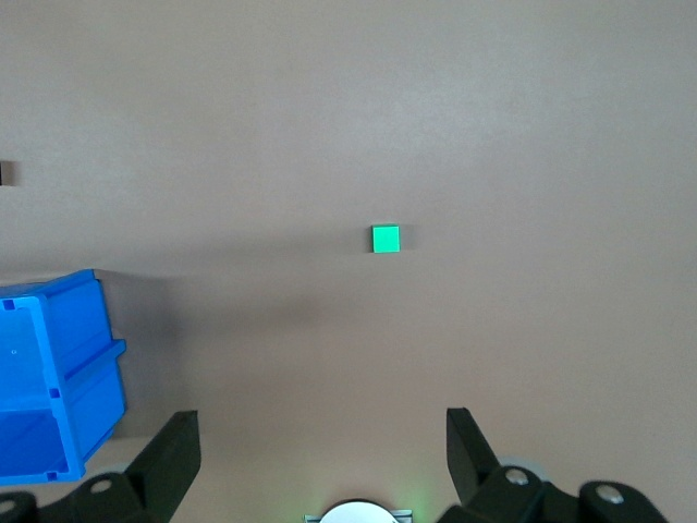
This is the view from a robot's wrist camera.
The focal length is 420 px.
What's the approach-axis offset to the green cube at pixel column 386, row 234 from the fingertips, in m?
0.429 m
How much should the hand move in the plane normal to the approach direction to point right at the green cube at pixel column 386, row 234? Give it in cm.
right by 6.3 cm, up by 5.0 cm
